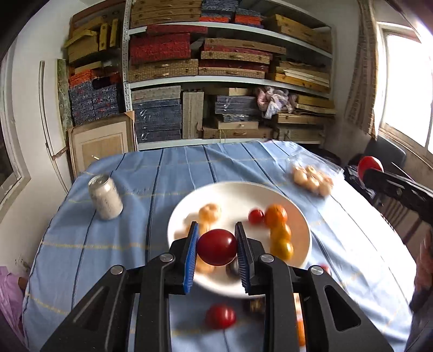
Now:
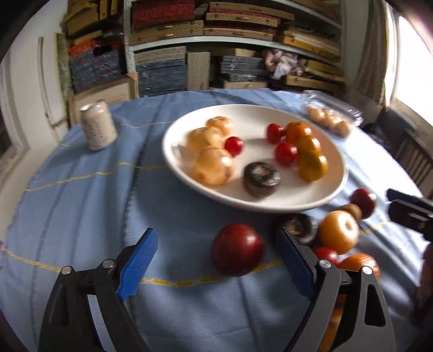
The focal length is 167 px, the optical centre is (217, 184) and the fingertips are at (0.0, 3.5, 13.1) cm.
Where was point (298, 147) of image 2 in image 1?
[272, 234]
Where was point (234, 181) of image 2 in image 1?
[221, 267]
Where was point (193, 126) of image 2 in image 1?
[189, 211]
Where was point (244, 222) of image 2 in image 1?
[226, 302]
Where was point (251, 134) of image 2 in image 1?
[238, 215]
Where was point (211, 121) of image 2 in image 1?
[203, 212]
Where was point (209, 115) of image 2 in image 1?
[202, 197]
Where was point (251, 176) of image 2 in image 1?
[232, 269]
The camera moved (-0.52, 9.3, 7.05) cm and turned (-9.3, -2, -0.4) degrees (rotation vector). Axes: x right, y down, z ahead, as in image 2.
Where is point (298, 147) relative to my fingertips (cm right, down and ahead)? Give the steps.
Same point in image 1: (272, 234)
Lens distortion: too large to triangulate
Estimated depth ≈ 20.2 cm
Right of the camera ≈ 11.0 cm
Down from the camera ≈ -5.0 cm
From the fingertips = (right, down, depth) - fingertips = (11.0, -5.0, 20.2) - (0.0, 3.5, 13.1) = (11.0, -8.5, 7.1) cm
Between the fingers? no
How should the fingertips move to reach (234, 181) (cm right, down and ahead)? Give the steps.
Same point in image 1: (221, 267)
Lens distortion: too large to triangulate
Estimated depth ≈ 18.6 cm
Right of the camera = (x - centre x) * depth / focal length = (234 - 217) * 18.6 / 167 = 1.9 cm
Down from the camera = (y - centre y) * depth / focal length = (181 - 184) * 18.6 / 167 = -0.3 cm
From the fingertips = (right, down, depth) - fingertips = (1.9, -0.3, 18.6) - (0.0, 3.5, 13.1) = (1.9, -3.8, 5.5) cm
Between the fingers? no
